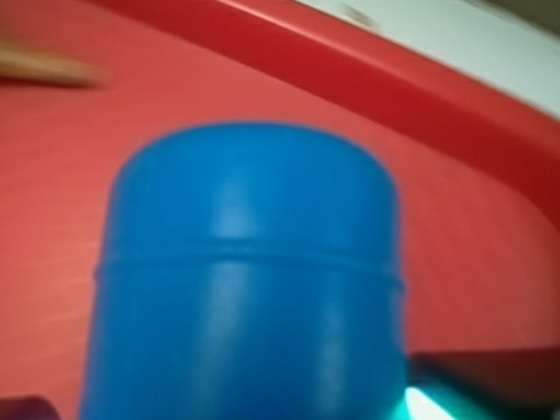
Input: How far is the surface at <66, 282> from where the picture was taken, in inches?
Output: Depth: 5.0 inches.
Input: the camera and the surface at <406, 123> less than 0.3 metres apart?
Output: yes
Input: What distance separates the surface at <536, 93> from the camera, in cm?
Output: Its depth is about 17.0 centimetres.
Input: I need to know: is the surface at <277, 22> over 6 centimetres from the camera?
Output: yes
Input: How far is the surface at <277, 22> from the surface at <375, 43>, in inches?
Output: roughly 1.1 inches
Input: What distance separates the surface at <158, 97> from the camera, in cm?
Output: Depth: 14.5 centimetres.
